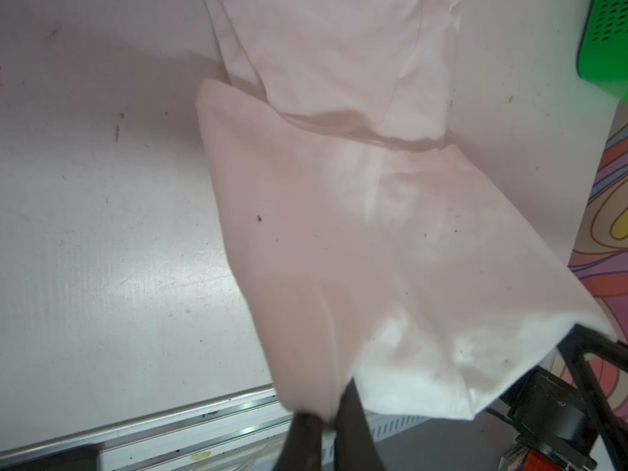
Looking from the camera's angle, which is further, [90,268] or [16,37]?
[90,268]

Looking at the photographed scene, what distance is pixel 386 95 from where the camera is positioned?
9.85 inches

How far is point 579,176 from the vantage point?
44.8cm

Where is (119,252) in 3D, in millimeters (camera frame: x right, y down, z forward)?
(-139, 11, 195)

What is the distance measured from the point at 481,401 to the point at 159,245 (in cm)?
23.3

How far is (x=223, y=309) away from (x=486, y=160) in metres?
0.354

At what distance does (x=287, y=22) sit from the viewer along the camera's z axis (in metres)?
0.201

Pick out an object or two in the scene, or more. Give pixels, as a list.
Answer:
- cloth (354,244)

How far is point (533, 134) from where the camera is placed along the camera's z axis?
14.31 inches

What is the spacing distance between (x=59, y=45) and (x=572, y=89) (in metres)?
0.589

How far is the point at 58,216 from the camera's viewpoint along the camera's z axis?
176 mm

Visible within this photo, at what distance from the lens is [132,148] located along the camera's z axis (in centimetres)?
18.3

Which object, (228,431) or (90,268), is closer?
(90,268)

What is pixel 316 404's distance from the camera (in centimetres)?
7.3

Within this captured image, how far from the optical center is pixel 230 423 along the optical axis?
0.880 ft

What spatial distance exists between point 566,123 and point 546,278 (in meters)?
0.378

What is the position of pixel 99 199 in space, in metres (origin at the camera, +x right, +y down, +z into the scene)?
(-0.144, -0.023, 0.183)

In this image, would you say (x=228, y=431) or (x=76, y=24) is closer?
(x=76, y=24)
